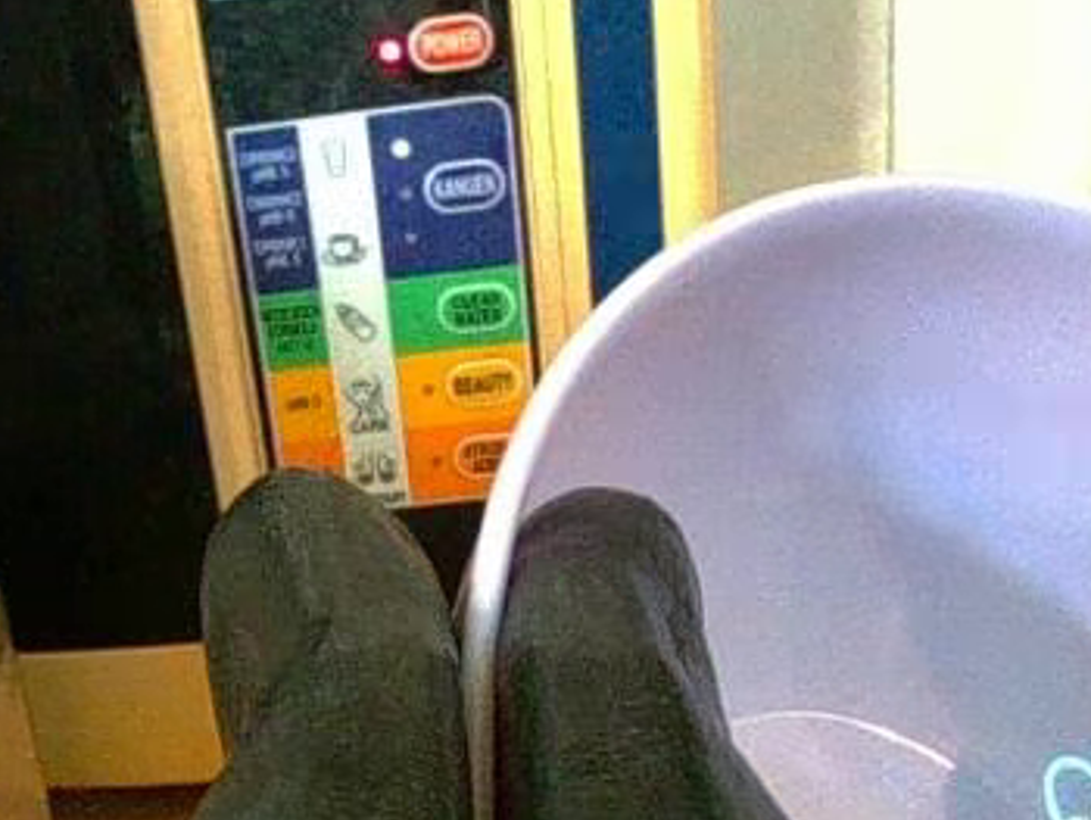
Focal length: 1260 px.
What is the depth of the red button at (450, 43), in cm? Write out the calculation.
Physical span ≈ 2.0 cm
Opposite edges: (406, 43), (494, 43)
Apparent span = 494 - 406 = 88 px
Depth = focal length · physical span / apparent span = 1260 · 2.0 / 88 = 28.6 cm
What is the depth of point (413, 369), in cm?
31.9
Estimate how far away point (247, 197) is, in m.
0.307
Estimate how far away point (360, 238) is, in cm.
30.9
